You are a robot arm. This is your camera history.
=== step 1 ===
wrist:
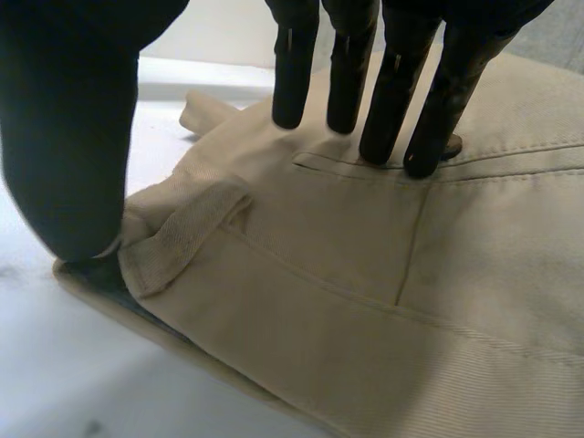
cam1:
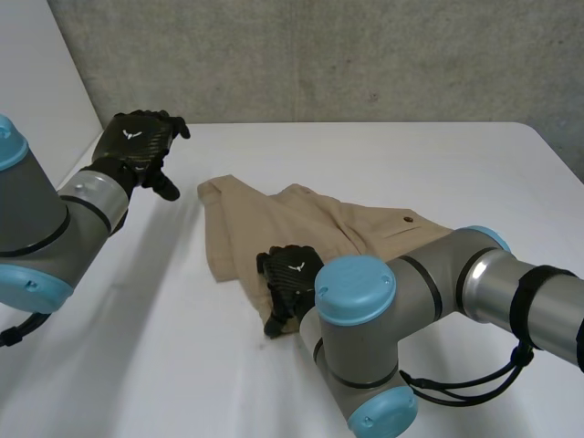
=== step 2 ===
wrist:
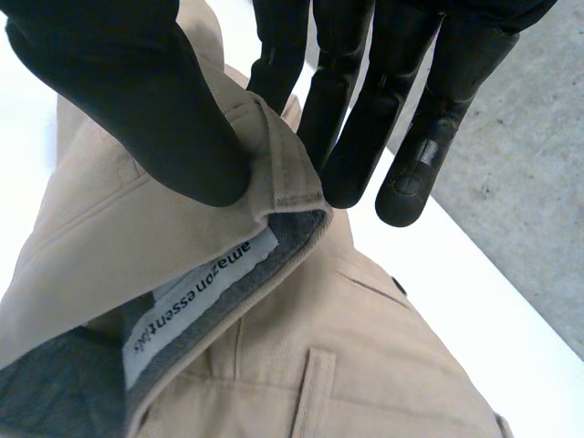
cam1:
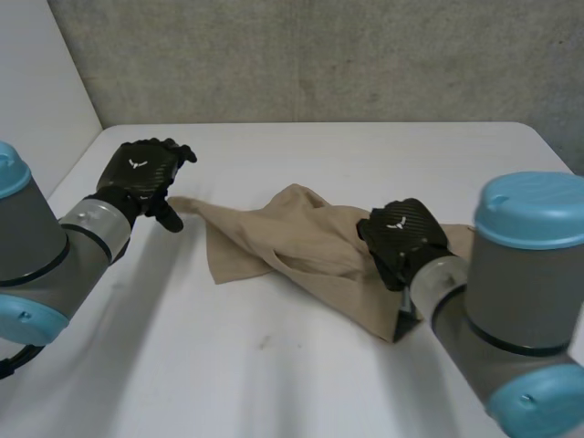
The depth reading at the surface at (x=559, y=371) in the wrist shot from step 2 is 20.7 in.
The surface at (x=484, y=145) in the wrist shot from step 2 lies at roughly 24.5 in from the camera.
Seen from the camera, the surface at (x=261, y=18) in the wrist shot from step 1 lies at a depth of 30.3 in.
